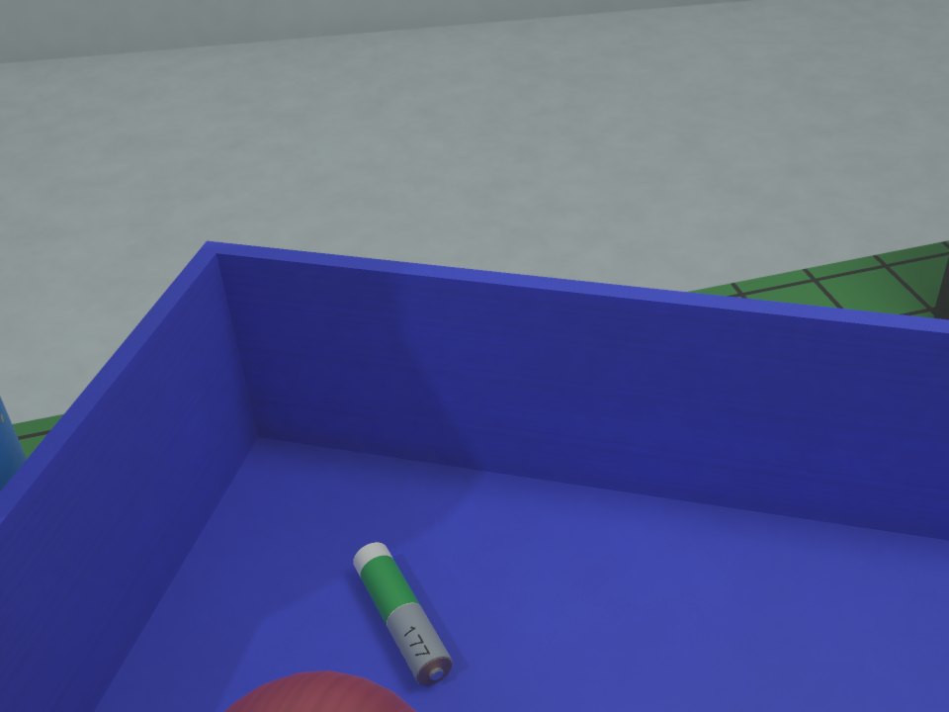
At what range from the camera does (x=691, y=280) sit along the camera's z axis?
1.58 meters

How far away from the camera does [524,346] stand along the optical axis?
303 millimetres

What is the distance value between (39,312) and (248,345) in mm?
1386

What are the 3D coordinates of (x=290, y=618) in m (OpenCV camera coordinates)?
(-0.051, 0.072, 0.297)

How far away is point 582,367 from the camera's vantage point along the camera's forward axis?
30.3 centimetres

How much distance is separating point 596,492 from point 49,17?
2302 mm

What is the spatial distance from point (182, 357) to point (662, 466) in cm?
14.2

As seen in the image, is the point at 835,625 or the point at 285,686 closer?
the point at 285,686

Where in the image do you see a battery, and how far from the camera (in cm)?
[402, 614], 28.3 cm

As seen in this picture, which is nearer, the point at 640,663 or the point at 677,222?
the point at 640,663

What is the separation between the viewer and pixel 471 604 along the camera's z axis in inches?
11.72

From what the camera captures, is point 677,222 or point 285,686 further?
point 677,222

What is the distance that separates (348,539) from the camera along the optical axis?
1.045ft

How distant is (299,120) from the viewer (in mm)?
2055

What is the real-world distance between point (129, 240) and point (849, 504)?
1593mm

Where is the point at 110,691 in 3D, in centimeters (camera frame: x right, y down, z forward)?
(-9.5, 8.7, 28.1)

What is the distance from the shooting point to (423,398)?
325mm

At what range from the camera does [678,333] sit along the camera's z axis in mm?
287
